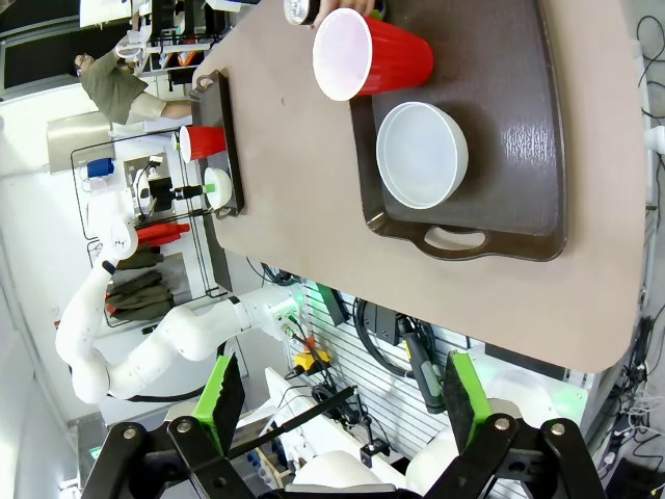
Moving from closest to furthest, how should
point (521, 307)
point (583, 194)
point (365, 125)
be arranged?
1. point (583, 194)
2. point (521, 307)
3. point (365, 125)

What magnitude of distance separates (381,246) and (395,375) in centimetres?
43.6

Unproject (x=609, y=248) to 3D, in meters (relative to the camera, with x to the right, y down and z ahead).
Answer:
(0.248, -0.008, 0.282)

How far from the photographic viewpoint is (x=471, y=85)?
1.161ft

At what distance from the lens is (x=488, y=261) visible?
0.40 metres

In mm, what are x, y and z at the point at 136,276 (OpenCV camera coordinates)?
(-2360, 215, 4005)

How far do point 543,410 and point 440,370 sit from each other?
0.24 m

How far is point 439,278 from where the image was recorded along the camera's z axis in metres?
0.47

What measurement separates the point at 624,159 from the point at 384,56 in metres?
0.24

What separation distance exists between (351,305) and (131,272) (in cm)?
389.4

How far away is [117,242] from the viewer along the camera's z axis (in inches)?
32.42

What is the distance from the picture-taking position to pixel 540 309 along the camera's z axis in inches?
14.17

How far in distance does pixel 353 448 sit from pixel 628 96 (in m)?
1.06

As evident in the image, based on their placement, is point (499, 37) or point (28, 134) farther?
point (28, 134)

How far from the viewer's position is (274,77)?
2.183ft

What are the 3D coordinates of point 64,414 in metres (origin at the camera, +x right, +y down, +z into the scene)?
(-3.399, 1.952, 3.543)

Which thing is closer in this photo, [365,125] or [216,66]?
[365,125]

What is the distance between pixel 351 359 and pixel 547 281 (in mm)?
724

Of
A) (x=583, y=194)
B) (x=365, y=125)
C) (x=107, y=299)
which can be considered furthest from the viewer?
(x=107, y=299)

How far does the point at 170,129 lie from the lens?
3885mm

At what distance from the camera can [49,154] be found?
10.203 feet

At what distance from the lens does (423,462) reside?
45.1cm

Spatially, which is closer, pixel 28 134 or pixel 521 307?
pixel 521 307
